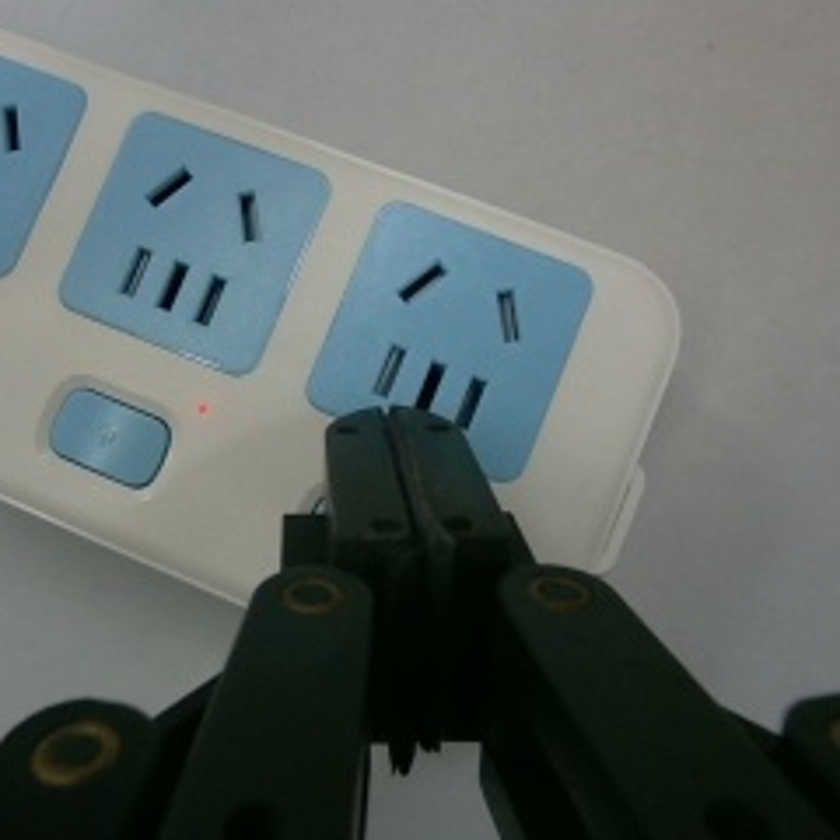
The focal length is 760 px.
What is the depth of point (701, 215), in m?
0.14
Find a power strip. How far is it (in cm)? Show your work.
Position in the image: (61, 278)
Edge pixels: (70, 527), (222, 113)
Span in the image = √((222 − 70)² + (527 − 113)²) = 441 px
True span ≈ 6.9 cm
Distance from the camera = focal length × true span / span in the image = 760 × 6.9 / 441 = 11.9 cm
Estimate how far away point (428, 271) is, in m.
0.12
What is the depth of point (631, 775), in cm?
5.0
